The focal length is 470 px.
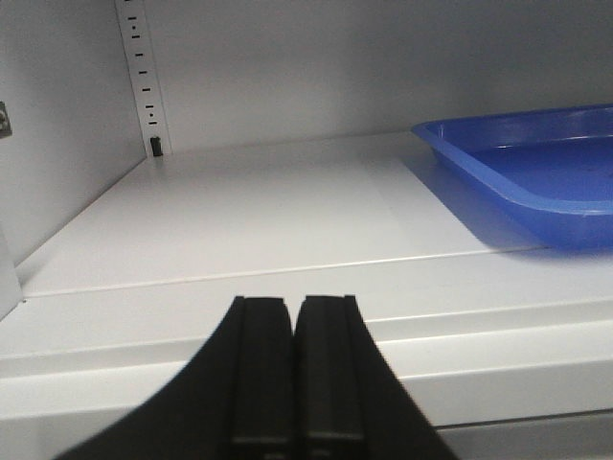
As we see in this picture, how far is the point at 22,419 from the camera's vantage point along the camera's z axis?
16.9 centimetres

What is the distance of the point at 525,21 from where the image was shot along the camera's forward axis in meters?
0.557

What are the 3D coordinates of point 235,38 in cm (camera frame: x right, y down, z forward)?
(-7.3, -20.1, 55.0)

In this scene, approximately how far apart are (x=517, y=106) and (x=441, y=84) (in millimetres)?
102

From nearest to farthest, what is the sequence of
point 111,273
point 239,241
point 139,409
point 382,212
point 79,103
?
point 139,409
point 111,273
point 239,241
point 382,212
point 79,103

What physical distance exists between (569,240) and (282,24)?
0.418 metres

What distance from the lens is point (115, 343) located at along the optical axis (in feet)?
0.653

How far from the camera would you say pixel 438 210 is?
1.034ft

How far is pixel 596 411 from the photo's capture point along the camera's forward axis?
17.7cm

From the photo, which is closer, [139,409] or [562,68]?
[139,409]

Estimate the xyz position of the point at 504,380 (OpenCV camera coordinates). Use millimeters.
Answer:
(73, 60, 169)

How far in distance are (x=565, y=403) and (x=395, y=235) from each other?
130 mm

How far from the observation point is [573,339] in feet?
0.595

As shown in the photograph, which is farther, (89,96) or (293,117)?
(293,117)

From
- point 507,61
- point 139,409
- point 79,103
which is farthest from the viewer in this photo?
point 507,61

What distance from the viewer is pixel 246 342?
3.59 inches

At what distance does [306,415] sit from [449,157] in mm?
293

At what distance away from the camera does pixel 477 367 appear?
0.171 m

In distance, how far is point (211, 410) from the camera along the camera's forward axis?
0.069 meters

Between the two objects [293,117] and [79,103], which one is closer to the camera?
[79,103]

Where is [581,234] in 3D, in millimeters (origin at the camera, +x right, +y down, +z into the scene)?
(135, 11, 226)

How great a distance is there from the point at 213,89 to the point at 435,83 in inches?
10.61

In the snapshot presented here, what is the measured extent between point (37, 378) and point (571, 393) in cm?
20.2
